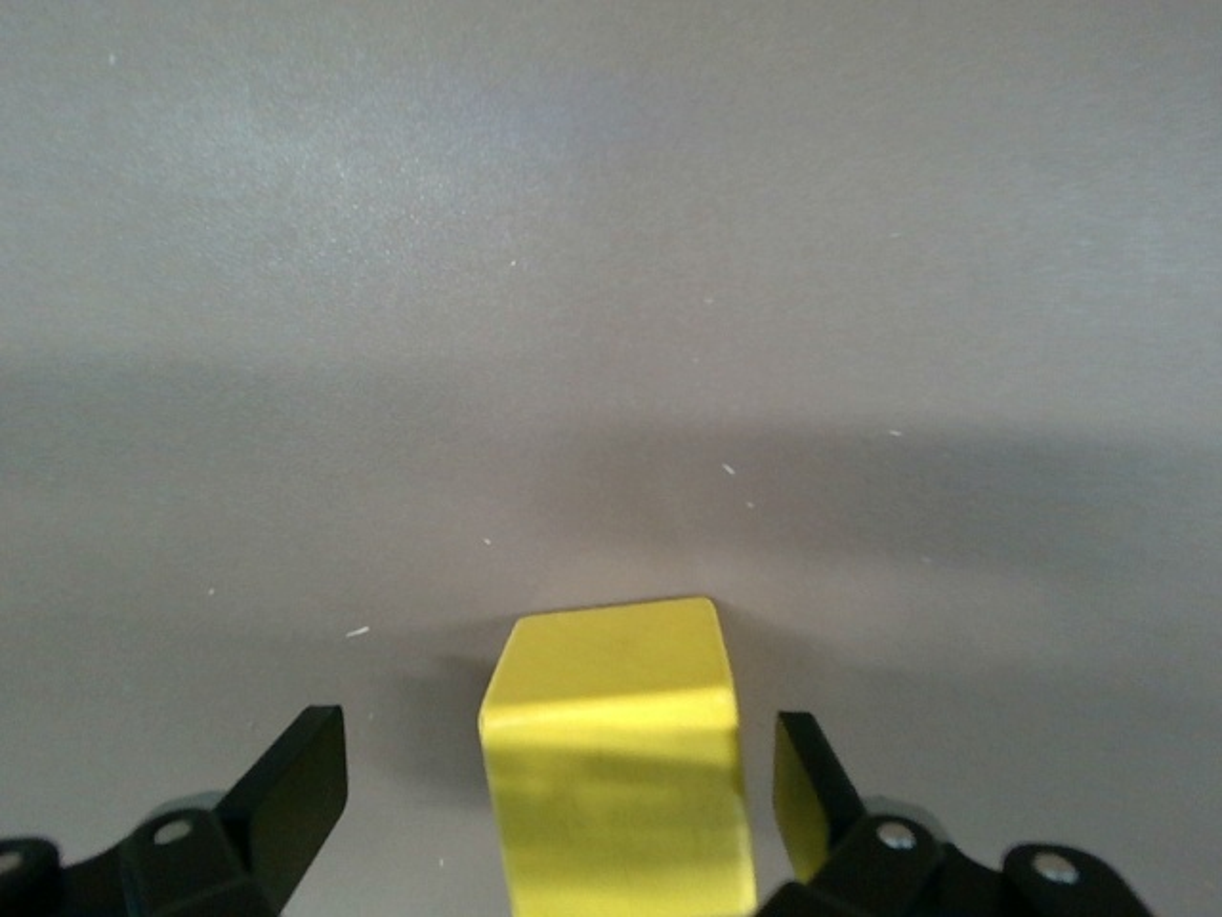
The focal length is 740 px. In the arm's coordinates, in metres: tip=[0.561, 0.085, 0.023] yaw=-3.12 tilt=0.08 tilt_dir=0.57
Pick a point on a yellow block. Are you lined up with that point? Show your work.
Yellow block: at (617, 747)
Going straight down, the gripper lands at: (567, 730)
Offset right in the picture: about 0.013 m
Offset up in the picture: about 0.011 m, ignoring height (the point only appears below the landing spot because of the viewpoint)
Picture right, in the arm's axes = (cos(yaw), sin(yaw)) = (cos(-3.12), sin(-3.12)) = (-1.000, -0.022)
Picture up, in the arm's axes = (-sin(yaw), cos(yaw)) = (0.022, -1.000)
Move = offset right * picture right + offset up * picture up = 0.013 * (-1.000, -0.022) + 0.011 * (0.022, -1.000) = (-0.013, -0.011) m
Target = tip + move = (0.561, 0.085) + (-0.013, -0.011) = (0.548, 0.074) m
Length of the move = sqrt((-0.013)^2 + (-0.011)^2) = 0.017 m
Lined up (within 0.02 m)? 0.017 < 0.02, so yes
